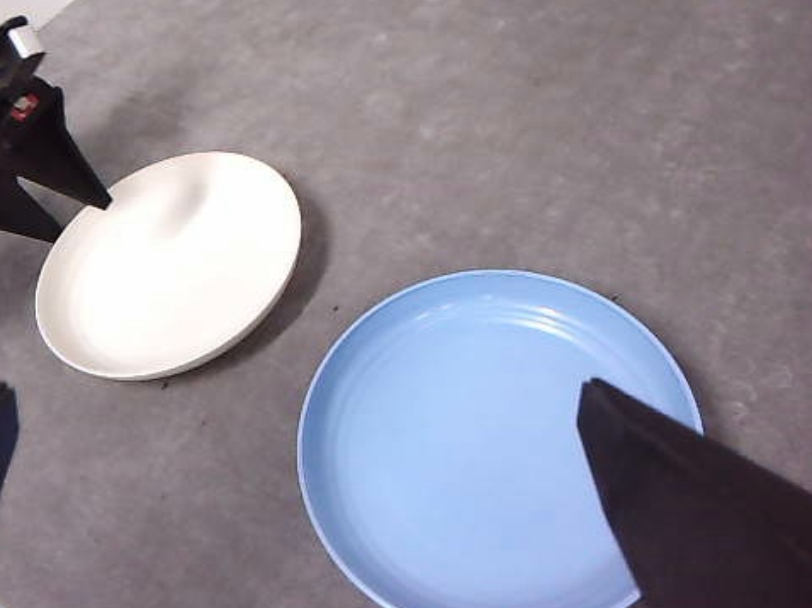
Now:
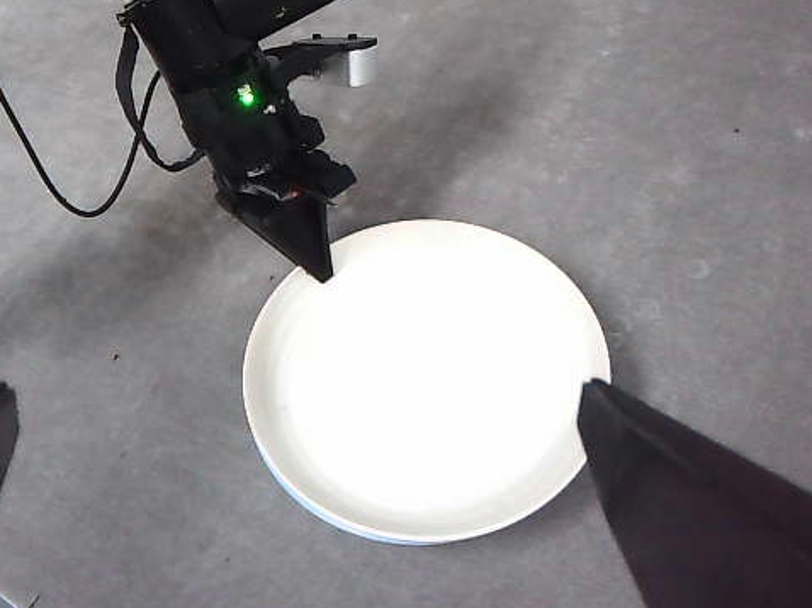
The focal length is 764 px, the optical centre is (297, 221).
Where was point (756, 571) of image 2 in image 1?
on the gripper
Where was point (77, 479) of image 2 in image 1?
[116, 519]
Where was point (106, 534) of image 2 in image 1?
[140, 584]
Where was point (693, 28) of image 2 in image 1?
out of view
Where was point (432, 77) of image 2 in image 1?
[527, 91]
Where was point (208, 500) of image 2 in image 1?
[251, 558]
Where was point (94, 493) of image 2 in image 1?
[132, 536]
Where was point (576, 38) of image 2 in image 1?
[698, 50]
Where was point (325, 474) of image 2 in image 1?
[382, 543]
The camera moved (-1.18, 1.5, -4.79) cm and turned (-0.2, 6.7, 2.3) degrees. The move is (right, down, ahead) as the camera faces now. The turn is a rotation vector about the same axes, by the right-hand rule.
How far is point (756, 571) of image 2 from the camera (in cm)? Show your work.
Match in image 1: it moves with the camera, so can't triangulate
Estimated depth ≈ 8.2 cm
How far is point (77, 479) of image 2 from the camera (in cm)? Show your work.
Match in image 1: (116, 519)
Lens distortion: small
With the camera's turn undone = (116, 519) rotated by (0.2, -6.7, -2.3) degrees = (32, 535)
Disparity in y = 535 - 479 = 56 px
Pixels from centre = 535 - 221 = 314 px
Depth = (focal length · move down - pixels from centre · move ahead) / disparity = (764 · 1.5 - 314 · (-4.79)) / 56 = (1146 - (-1504.06)) / 56 = 2650.06 / 56 = 47.3 cm
